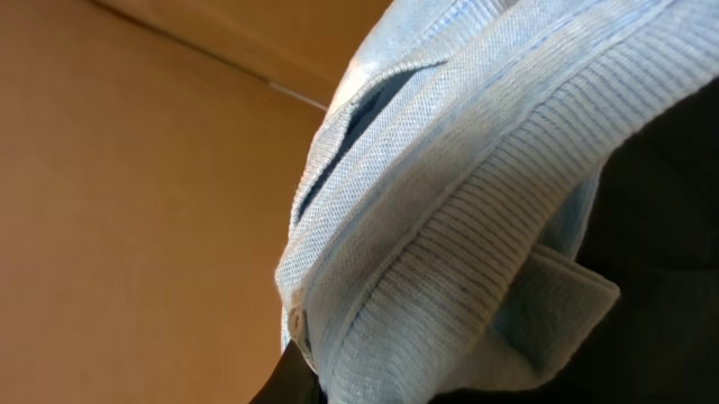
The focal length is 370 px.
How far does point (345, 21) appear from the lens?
243 mm

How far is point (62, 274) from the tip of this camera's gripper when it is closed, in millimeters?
285

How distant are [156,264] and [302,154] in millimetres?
207

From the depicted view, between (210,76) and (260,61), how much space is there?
0.200 feet

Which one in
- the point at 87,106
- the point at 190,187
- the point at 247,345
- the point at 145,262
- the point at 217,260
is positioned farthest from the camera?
the point at 247,345

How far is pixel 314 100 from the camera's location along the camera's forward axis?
449 mm

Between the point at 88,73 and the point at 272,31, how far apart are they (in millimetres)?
150

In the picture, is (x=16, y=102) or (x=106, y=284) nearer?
(x=16, y=102)

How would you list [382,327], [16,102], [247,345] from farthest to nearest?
[247,345], [16,102], [382,327]

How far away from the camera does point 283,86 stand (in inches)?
16.16

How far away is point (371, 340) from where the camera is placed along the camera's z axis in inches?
2.81

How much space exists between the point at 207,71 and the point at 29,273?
22.1 centimetres

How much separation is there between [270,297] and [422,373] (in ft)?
1.235

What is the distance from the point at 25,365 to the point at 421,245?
1.083 ft

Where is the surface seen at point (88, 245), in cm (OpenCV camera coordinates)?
(-21.4, 3.3, 28.3)

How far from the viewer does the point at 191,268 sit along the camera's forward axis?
1.135ft

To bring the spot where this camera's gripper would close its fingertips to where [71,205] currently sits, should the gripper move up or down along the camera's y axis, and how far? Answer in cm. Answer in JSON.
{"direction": "up", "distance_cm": 3.1}

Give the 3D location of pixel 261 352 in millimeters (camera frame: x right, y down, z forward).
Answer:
(-112, 169, 408)

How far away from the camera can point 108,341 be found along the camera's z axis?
0.295m

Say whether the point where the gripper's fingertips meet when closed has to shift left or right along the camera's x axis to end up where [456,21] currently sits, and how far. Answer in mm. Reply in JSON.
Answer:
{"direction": "right", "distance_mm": 23}

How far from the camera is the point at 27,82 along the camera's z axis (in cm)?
25.7

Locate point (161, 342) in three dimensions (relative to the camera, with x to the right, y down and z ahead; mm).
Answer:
(-179, 126, 325)

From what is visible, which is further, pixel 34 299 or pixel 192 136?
pixel 192 136

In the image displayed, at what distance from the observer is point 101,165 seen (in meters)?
0.290

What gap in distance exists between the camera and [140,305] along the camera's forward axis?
312mm

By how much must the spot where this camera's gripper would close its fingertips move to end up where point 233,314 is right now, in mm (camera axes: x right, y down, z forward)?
(-133, 83, 285)
